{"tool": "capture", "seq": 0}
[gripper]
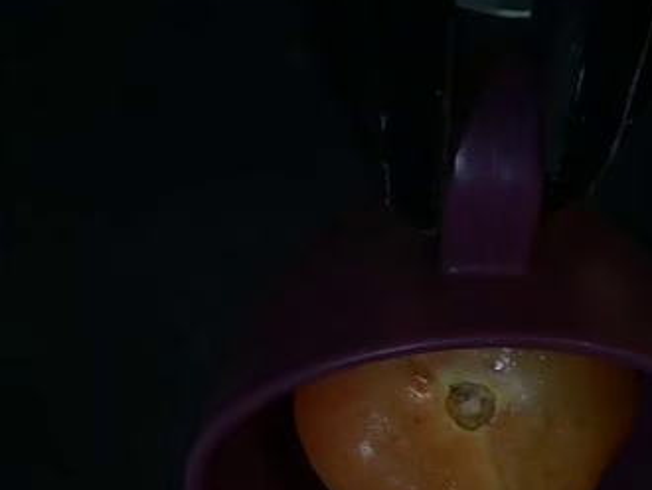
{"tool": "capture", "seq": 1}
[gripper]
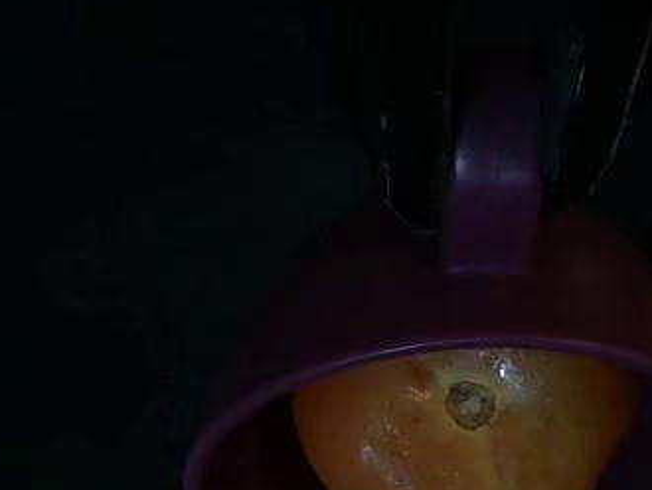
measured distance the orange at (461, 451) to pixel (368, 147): 3 in
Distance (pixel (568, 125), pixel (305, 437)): 3 in
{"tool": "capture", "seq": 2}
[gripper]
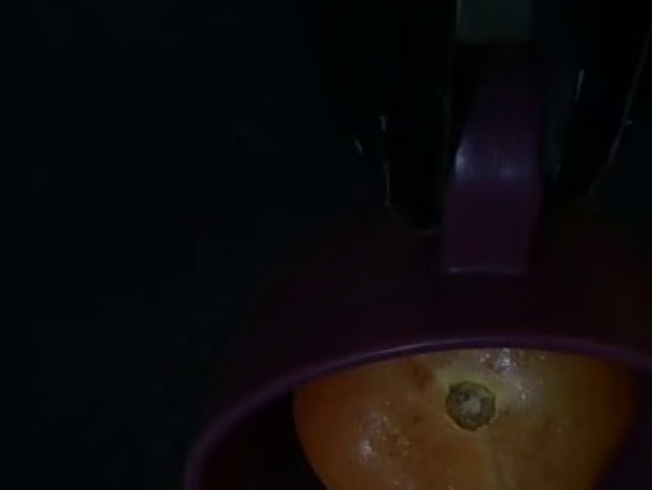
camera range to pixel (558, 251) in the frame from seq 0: 4 in
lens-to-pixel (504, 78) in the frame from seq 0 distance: 3 in
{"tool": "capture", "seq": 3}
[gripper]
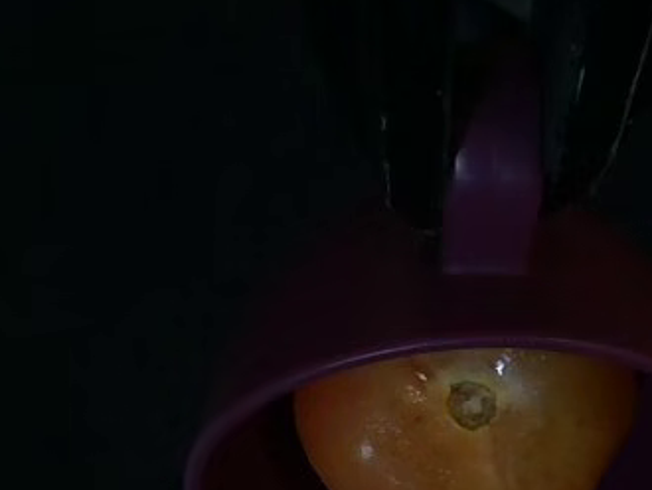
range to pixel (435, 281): 4 in
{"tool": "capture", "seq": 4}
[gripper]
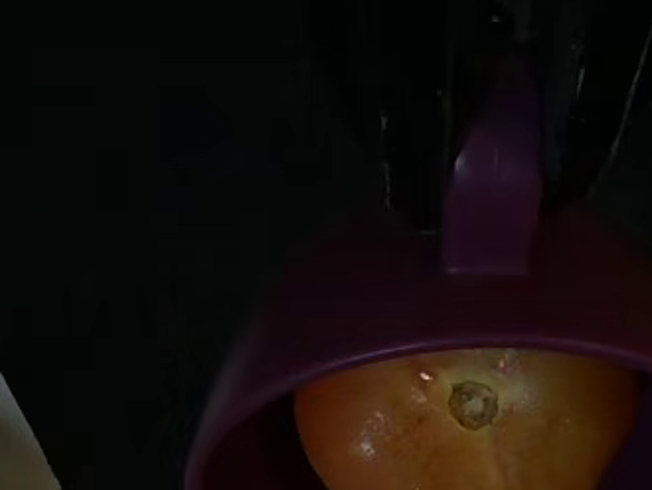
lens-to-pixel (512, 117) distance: 3 in
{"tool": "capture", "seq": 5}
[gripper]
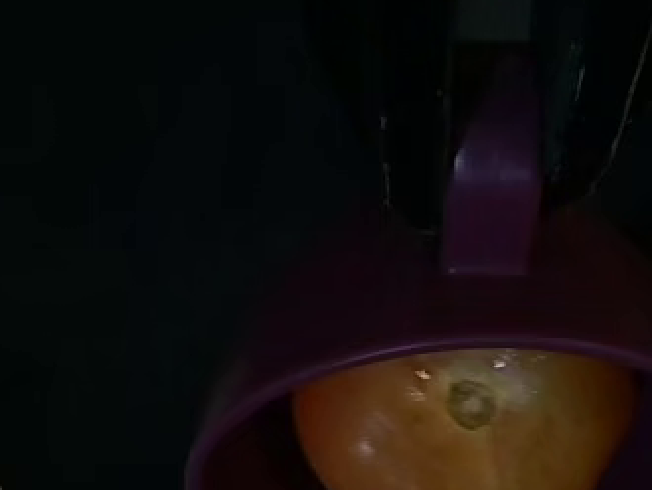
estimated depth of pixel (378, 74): 3 in
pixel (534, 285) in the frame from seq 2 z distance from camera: 3 in
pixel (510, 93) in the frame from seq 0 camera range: 3 in
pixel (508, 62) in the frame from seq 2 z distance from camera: 3 in
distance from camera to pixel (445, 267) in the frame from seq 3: 4 in
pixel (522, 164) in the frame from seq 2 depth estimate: 3 in
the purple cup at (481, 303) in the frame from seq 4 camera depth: 4 in
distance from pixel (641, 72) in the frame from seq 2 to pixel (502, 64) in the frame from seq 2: 1 in
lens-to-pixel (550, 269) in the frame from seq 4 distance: 4 in
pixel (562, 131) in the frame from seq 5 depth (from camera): 3 in
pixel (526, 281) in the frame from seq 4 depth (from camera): 4 in
